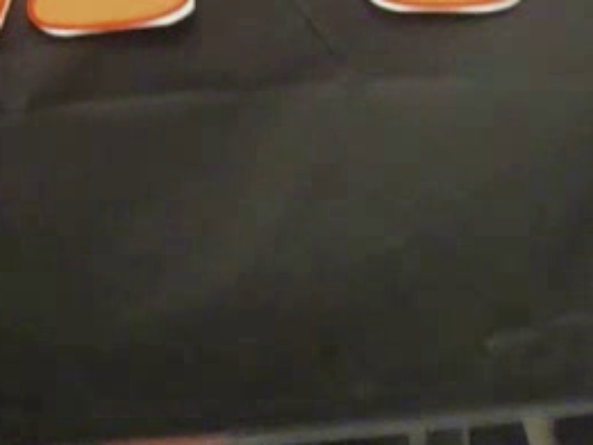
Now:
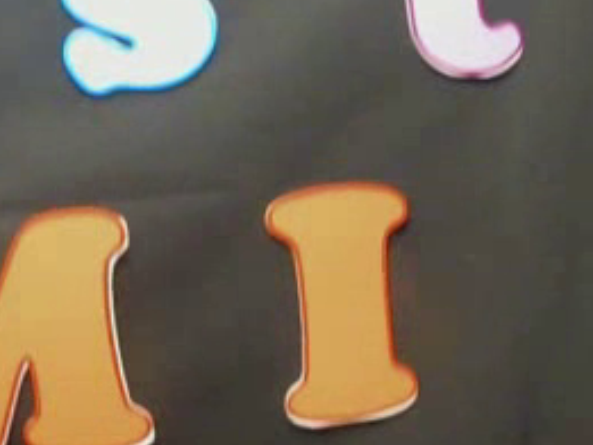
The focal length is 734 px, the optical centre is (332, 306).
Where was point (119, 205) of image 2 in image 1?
out of view
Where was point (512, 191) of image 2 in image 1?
out of view
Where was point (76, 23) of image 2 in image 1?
out of view
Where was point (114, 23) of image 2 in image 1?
out of view
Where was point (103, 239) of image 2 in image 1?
out of view
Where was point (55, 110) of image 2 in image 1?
out of view
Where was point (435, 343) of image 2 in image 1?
out of view
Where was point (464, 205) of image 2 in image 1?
out of view
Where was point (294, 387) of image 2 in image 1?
out of view
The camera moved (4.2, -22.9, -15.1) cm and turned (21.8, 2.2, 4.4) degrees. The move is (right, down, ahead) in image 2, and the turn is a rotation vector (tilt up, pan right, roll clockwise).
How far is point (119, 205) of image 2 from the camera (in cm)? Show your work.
In image 1: out of view, so can't triangulate
Estimated depth ≈ 83.3 cm
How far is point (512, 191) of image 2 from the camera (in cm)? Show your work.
In image 1: out of view, so can't triangulate
Estimated depth ≈ 95.3 cm
